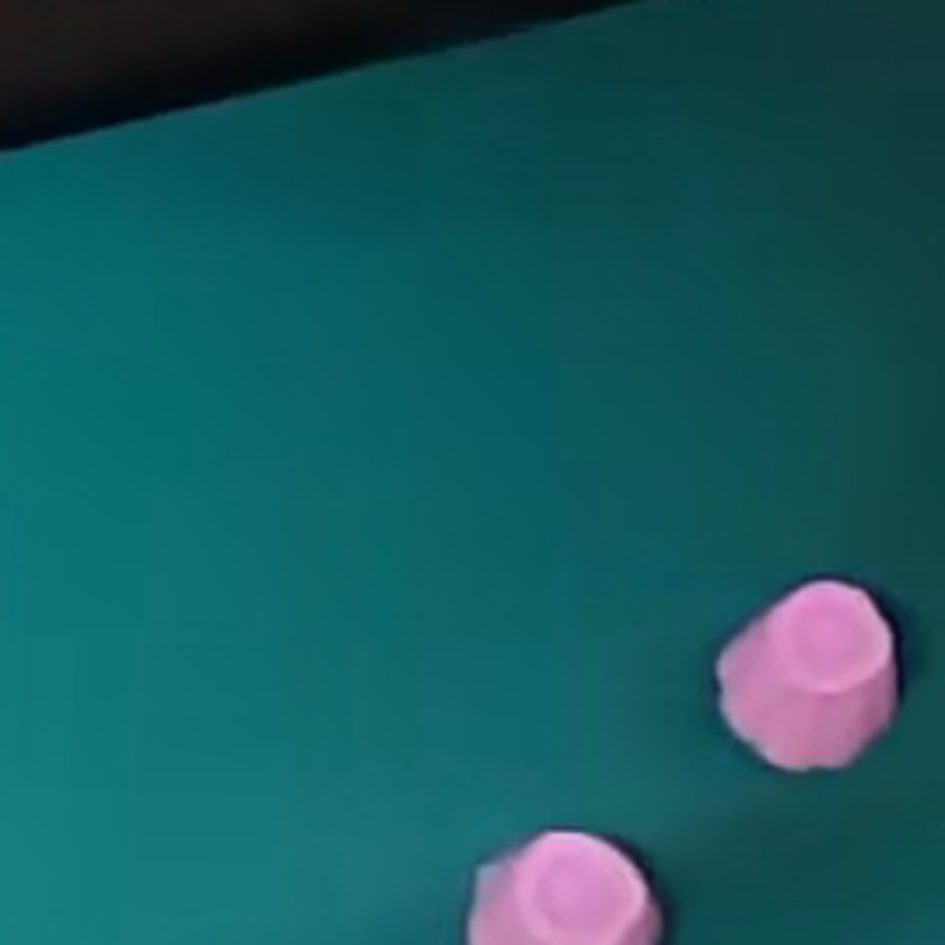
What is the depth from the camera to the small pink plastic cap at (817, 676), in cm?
30.3
